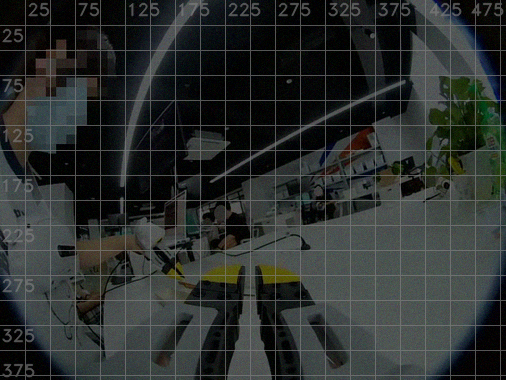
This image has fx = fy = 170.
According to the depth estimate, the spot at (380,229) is 0.40 m from the camera.
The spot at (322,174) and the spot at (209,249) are 4.09 m apart.
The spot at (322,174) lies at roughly 4.83 m from the camera.
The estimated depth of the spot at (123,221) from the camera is 3.14 m.
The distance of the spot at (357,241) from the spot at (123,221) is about 4.45 m.
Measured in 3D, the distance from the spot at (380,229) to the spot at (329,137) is 4.92 m.
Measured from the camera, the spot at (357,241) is 0.40 m away.
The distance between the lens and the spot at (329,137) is 4.54 m.
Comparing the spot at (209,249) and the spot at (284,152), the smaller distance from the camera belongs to the spot at (209,249).
